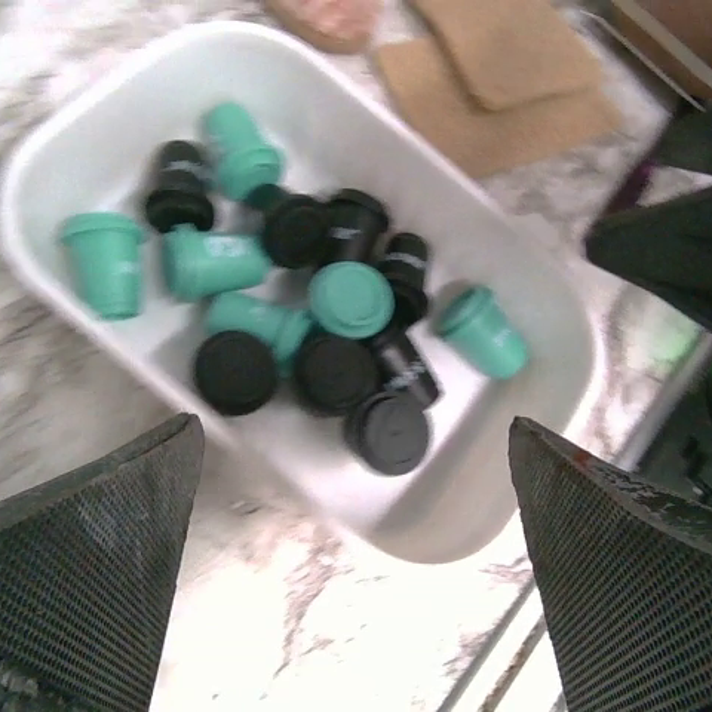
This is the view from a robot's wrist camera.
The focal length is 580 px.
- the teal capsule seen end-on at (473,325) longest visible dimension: 5 cm
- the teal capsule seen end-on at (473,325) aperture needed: 3 cm
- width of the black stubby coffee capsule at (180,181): 3 cm
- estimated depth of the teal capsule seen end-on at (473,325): 29 cm
